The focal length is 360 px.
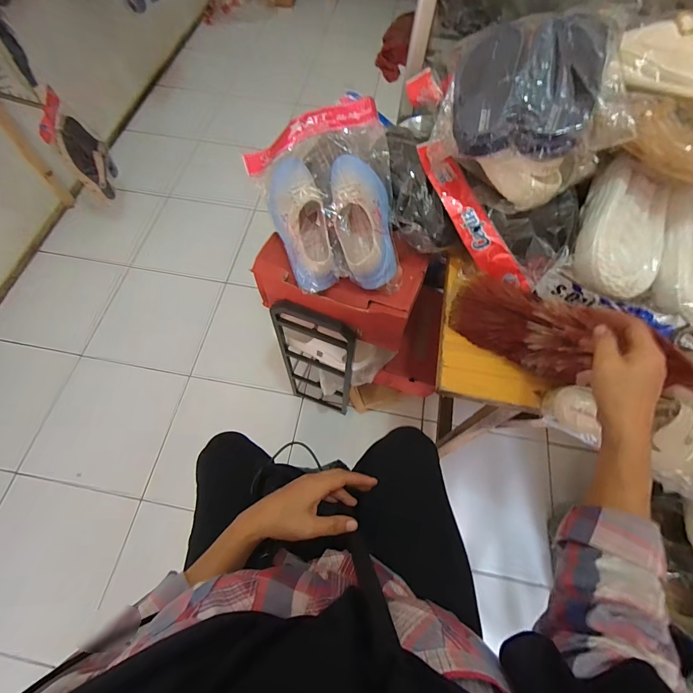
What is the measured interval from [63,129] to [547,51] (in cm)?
145.7

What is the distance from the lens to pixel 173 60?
2.148 meters

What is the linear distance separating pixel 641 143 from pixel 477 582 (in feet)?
3.254

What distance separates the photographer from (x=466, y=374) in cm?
56.8

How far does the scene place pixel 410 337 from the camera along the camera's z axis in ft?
3.442

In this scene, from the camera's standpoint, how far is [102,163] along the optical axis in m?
1.286

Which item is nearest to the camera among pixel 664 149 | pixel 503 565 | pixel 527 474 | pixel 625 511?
pixel 625 511

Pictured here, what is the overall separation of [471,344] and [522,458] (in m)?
0.767

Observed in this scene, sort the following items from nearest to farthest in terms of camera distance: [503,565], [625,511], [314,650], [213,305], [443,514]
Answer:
1. [314,650]
2. [625,511]
3. [443,514]
4. [503,565]
5. [213,305]

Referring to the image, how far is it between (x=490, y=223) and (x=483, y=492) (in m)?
0.855

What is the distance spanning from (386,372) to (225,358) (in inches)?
28.47

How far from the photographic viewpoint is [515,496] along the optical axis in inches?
43.76

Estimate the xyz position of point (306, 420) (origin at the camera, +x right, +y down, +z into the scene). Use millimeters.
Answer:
(-139, 253, 1204)

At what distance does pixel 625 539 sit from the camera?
326mm

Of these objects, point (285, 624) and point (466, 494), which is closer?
point (285, 624)

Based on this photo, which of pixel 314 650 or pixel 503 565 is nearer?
pixel 314 650

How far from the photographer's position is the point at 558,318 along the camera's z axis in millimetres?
516

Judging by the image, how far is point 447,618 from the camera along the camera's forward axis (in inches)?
11.35

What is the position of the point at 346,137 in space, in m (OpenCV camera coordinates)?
(-0.002, -0.386, 0.664)

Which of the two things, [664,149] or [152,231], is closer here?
[664,149]

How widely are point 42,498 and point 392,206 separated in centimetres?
142.5

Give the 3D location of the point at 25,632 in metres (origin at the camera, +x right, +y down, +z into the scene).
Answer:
(-1.066, 0.946, 1.125)

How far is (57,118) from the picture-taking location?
1170mm
